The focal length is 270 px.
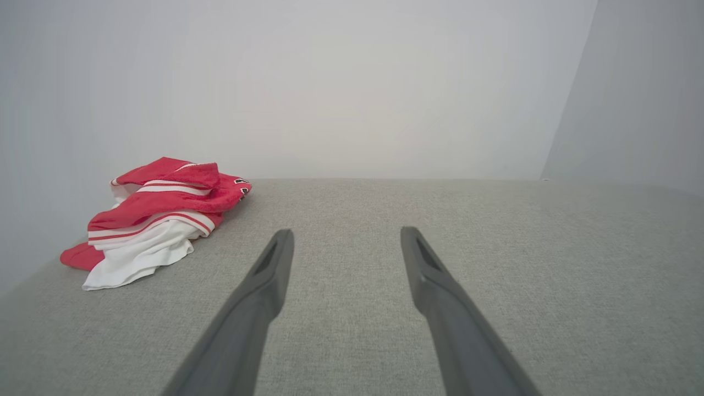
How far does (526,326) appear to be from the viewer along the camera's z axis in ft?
0.741

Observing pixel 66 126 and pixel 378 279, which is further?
pixel 66 126

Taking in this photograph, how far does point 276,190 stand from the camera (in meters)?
0.460

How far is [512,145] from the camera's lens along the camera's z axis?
2.232 feet

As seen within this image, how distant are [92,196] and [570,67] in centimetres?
124.4

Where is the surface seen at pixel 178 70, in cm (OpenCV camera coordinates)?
(-37.8, -25.9, 59.0)

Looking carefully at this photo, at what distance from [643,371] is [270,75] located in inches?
27.30

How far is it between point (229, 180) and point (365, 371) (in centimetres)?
30.6

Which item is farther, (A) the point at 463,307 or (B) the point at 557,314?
(B) the point at 557,314

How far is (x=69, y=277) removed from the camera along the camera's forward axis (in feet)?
0.982

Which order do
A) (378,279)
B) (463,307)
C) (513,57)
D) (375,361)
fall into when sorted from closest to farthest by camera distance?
(463,307) < (375,361) < (378,279) < (513,57)

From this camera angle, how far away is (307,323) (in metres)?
0.235

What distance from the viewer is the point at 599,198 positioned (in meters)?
0.422

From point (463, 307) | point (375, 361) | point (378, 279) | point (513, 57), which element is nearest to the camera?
point (463, 307)

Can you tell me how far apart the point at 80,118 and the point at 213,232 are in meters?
0.592

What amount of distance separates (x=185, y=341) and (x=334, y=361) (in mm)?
127

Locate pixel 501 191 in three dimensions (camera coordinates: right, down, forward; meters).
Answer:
(0.242, 0.004, 0.437)

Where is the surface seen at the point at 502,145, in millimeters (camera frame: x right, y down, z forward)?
(378, -108, 680)

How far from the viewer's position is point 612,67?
60.1 cm

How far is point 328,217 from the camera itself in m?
0.371

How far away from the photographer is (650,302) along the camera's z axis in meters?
0.240

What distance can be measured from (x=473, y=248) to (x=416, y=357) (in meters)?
0.145

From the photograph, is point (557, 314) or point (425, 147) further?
point (425, 147)
